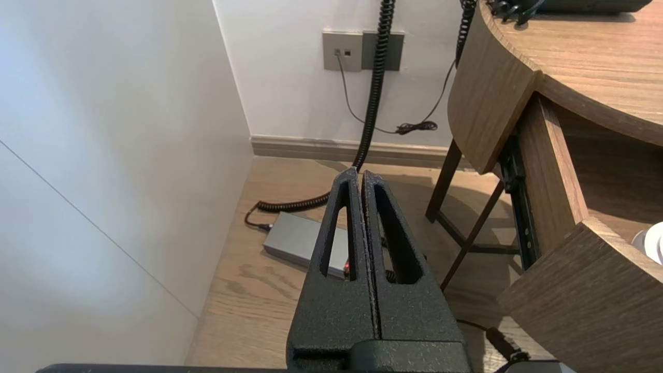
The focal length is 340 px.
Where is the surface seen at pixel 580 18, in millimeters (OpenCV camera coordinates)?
(284, -197, 379)

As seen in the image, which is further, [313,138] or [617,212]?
[313,138]

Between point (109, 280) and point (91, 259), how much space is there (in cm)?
5.2

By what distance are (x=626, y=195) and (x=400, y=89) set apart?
541 mm

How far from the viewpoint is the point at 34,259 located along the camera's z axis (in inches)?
14.04

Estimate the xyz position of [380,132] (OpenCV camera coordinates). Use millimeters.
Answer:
(133, -160, 928)

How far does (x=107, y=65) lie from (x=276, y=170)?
59.7 cm

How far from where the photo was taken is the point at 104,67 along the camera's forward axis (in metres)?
0.43

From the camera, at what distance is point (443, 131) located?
0.90 meters

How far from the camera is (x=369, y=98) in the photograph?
30.83 inches

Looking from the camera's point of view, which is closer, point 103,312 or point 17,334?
point 17,334

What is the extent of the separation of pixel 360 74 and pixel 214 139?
368mm

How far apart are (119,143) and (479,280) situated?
77.5cm

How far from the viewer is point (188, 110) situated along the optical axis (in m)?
0.64

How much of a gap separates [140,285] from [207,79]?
16.70 inches

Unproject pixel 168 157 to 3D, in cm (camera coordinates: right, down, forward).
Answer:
(-29.0, -5.7, 58.6)

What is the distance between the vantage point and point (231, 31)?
733mm

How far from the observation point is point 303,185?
97.4 centimetres

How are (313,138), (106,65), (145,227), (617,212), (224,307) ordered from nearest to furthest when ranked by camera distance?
1. (617,212)
2. (106,65)
3. (145,227)
4. (224,307)
5. (313,138)

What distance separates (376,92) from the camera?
2.496 ft

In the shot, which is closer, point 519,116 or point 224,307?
point 519,116

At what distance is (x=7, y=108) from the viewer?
31.8 cm

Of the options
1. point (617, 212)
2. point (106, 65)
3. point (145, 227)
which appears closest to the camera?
point (617, 212)
